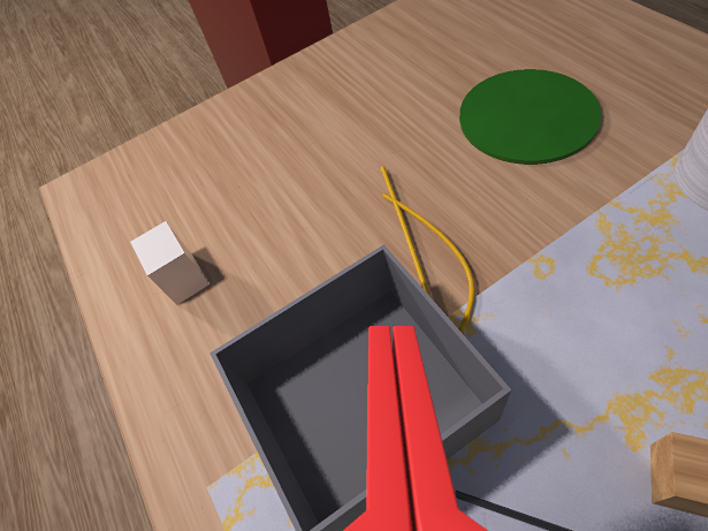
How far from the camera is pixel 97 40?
83.14 inches

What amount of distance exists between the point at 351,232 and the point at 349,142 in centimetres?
9.0

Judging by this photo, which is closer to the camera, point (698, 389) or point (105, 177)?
point (698, 389)

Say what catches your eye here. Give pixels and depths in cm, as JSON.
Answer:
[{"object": "cube", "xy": [687, 475], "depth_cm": 20.1}, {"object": "block", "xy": [169, 263], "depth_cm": 29.4}, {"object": "coaster", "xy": [530, 116], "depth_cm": 36.1}, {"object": "bin", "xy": [325, 386], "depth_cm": 27.0}]

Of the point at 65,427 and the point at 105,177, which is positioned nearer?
the point at 105,177

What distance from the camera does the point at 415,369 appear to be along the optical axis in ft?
0.360

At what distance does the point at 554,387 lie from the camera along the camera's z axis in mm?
254

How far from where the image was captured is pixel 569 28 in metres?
0.417

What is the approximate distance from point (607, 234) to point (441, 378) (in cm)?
14.2

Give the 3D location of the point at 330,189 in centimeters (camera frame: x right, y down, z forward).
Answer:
(-1.7, -5.7, 35.8)

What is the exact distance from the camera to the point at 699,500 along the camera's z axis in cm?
19.5

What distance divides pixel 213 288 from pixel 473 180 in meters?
0.198

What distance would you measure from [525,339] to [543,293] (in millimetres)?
33

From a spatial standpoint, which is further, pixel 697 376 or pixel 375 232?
pixel 375 232

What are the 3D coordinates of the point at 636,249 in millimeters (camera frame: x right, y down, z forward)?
(172, -10, 290)

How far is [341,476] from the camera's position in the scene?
243 mm

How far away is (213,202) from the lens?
37.0cm

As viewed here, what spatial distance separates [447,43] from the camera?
43.2 centimetres
